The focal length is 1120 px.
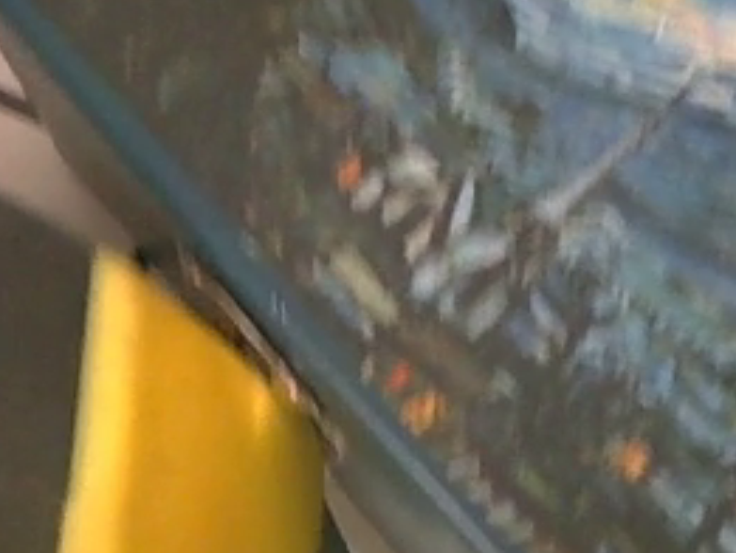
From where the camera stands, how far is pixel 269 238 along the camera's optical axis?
0.102m

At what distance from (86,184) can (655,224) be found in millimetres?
103

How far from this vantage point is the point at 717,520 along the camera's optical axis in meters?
0.091

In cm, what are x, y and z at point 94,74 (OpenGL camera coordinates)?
(-2.7, 2.0, -10.9)

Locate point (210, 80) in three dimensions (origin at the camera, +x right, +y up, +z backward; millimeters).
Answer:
(-16, 19, -109)

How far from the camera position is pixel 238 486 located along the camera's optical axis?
0.108 meters

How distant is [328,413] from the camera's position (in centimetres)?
10.6

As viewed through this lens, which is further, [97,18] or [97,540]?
[97,18]

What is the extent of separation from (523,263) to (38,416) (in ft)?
0.146

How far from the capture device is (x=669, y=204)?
0.103 m

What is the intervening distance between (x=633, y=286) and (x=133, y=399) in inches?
1.76

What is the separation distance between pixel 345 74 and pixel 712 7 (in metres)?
0.036

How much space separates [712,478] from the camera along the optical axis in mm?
93

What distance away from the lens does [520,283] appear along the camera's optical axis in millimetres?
100

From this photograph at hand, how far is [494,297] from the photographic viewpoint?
10.0 cm

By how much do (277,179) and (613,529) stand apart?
1.69 inches

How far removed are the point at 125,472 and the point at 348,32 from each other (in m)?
0.048

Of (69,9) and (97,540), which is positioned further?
(69,9)

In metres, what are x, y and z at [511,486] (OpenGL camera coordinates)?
(0.012, -0.017, -0.093)

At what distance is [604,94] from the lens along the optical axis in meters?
0.107
